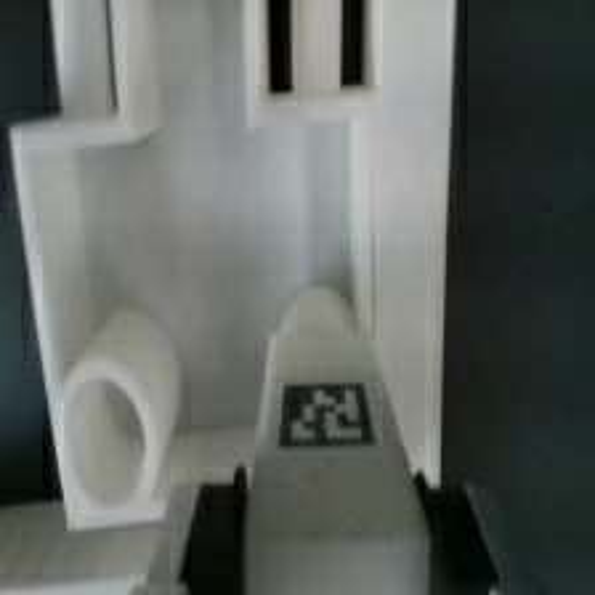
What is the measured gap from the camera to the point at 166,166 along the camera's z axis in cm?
14.6

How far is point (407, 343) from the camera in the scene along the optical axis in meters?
0.128

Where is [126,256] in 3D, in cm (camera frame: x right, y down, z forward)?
(-6.3, -0.7, 15.1)

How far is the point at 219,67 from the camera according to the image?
5.53 inches

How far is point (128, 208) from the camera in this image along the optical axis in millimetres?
148

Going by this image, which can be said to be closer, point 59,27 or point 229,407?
point 59,27

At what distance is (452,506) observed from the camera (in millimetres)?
75

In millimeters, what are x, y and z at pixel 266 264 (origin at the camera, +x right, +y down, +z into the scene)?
(-13, -6, 152)

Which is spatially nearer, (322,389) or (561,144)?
(322,389)

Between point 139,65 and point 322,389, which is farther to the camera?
point 139,65

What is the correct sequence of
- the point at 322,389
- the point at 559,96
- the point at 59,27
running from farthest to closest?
the point at 559,96
the point at 59,27
the point at 322,389

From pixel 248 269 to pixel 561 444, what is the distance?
0.422ft

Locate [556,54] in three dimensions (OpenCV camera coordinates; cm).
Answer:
(8.6, -4.5, 14.2)

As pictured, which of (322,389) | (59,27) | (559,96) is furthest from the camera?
(559,96)

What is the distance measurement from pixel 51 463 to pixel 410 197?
0.487 ft

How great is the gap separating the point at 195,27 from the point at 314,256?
5.9 centimetres

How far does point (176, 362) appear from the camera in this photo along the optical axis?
0.157 metres

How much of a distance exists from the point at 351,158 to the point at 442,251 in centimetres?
3.7

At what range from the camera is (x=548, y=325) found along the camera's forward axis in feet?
0.517

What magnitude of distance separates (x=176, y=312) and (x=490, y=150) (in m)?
0.117

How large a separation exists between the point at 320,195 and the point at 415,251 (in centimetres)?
3.8

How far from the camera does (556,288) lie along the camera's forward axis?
0.155 metres

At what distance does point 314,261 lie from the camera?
151mm
